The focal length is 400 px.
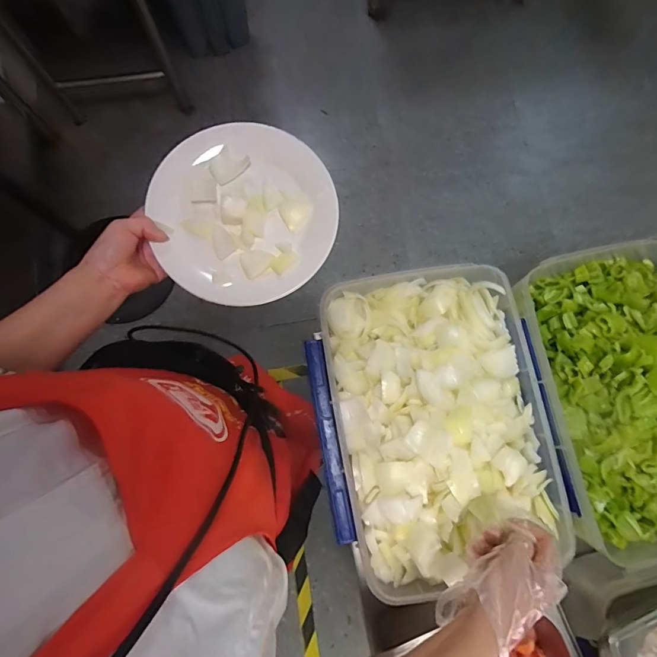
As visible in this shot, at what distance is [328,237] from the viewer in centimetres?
48.3

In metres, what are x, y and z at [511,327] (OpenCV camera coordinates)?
(0.278, -0.002, 0.607)

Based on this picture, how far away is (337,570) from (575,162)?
210.8 cm

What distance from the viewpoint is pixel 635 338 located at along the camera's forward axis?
578mm

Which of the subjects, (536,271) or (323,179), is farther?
(536,271)

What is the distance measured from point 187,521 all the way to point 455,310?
0.471m

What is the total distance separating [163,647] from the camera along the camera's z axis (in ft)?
0.684

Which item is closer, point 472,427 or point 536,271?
point 472,427

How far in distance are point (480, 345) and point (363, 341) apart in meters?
0.173

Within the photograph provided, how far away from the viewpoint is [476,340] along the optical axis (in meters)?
0.593

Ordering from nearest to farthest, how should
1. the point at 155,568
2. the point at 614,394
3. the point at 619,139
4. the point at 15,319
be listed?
the point at 155,568, the point at 15,319, the point at 614,394, the point at 619,139

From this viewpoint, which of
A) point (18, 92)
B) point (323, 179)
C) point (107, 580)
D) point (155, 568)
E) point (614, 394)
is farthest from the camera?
point (18, 92)

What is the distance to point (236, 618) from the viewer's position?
24.5 cm

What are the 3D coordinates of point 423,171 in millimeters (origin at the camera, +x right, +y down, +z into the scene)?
(523, -862, 2191)

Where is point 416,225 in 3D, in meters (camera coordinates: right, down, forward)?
(0.430, -0.505, 1.947)

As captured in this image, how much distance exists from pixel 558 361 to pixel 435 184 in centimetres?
173.7

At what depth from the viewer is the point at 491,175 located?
6.773 feet

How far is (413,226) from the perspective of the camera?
6.319ft

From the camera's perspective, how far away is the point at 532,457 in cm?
57.6

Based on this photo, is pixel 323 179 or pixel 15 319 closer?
pixel 15 319

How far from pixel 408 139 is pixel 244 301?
2197mm

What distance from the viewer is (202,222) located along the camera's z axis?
52.0 cm

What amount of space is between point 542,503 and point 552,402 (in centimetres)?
14.2
